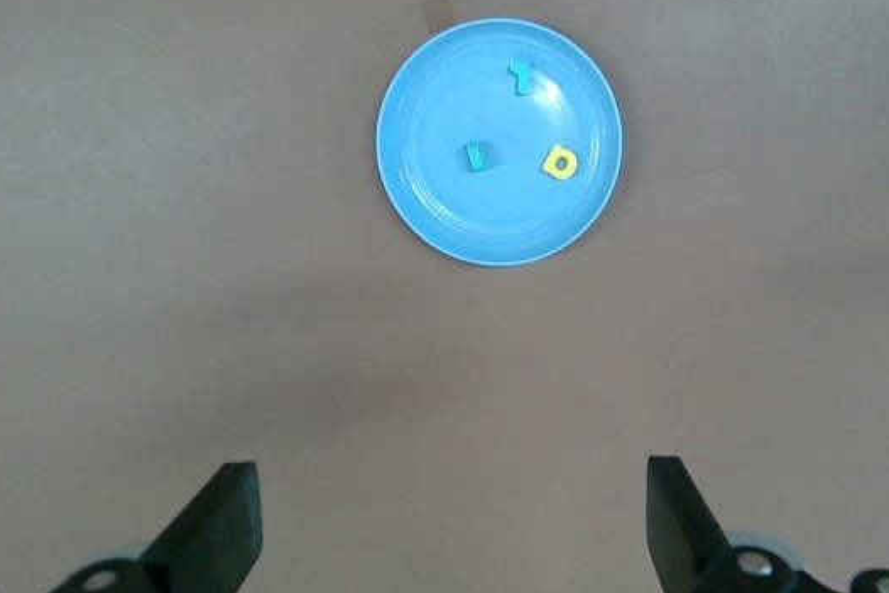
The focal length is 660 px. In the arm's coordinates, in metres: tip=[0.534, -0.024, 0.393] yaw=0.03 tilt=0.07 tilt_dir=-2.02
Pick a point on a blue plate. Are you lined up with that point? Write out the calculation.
Blue plate: pixel (480, 105)
Going straight down, the gripper lands at: (502, 230)
Offset right in the picture ≈ -0.016 m
Offset up in the picture ≈ 0.104 m
Picture right, in the arm's axes = (cos(yaw), sin(yaw)) = (cos(0.03), sin(0.03)) = (1.000, 0.030)
Picture up, in the arm's axes = (-sin(yaw), cos(yaw)) = (-0.030, 1.000)
Move = offset right × picture right + offset up × picture up = -0.016 × (1.000, 0.030) + 0.104 × (-0.030, 1.000) = (-0.019, 0.104) m
Goal = tip + move = (0.534, -0.024) + (-0.019, 0.104) = (0.515, 0.080) m
Length of the move = √((-0.019)² + 0.104²) = 0.106 m
Lined up (within 0.02 m)? 0.106 ≥ 0.02, so no
